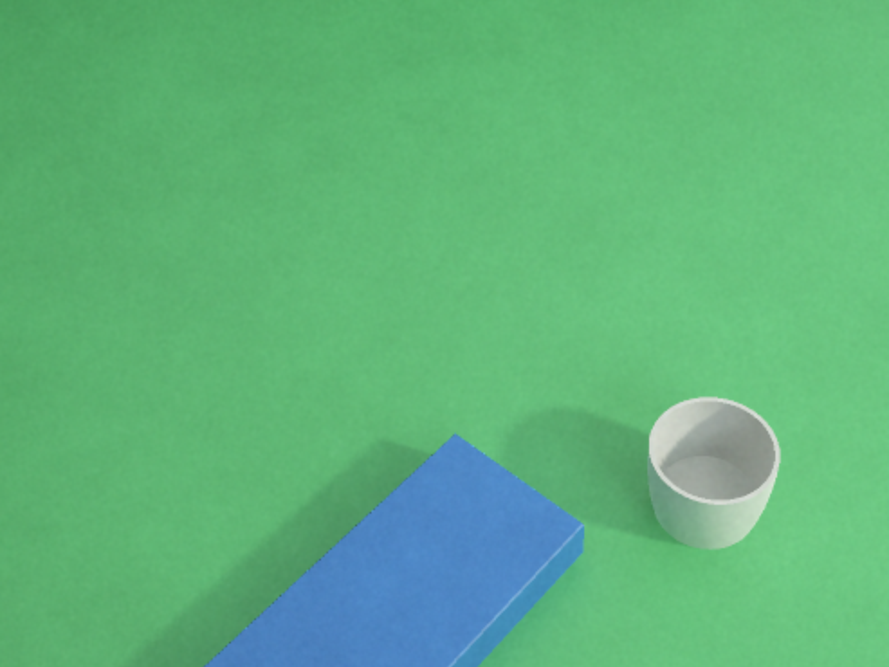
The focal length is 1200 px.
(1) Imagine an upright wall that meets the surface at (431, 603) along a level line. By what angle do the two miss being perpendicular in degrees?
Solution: approximately 0°
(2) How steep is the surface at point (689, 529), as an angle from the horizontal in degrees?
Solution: approximately 83°
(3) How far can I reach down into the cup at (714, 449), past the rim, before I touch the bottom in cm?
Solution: approximately 3.9 cm
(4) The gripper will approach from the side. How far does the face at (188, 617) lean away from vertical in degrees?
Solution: approximately 90°
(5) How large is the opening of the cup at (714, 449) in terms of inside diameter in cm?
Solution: approximately 5.3 cm
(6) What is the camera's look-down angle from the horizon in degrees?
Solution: approximately 49°
